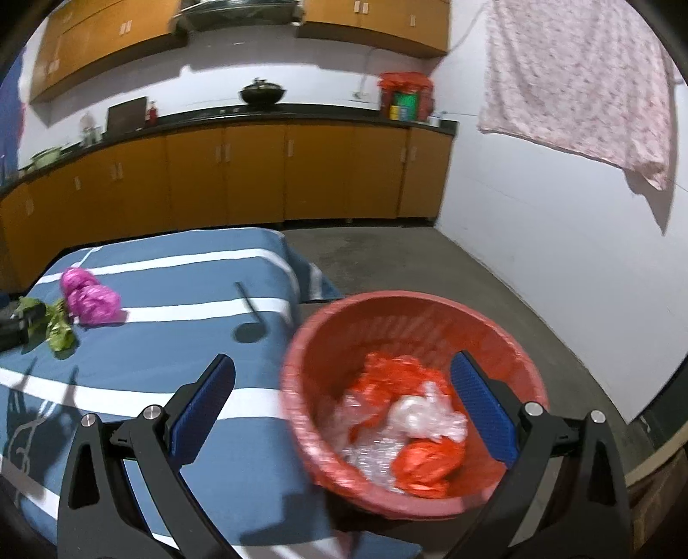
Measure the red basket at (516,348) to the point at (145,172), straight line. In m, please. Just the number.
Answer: 1.84
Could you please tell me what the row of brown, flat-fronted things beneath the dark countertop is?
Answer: They are kitchen cabinets.
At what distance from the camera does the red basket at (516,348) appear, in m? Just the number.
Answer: 0.27
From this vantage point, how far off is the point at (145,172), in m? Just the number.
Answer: 1.17
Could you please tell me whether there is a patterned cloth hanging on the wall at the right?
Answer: Yes, there is.
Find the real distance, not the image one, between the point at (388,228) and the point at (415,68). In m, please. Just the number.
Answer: 1.49
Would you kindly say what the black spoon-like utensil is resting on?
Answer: It is resting on the blue and white striped cloth.
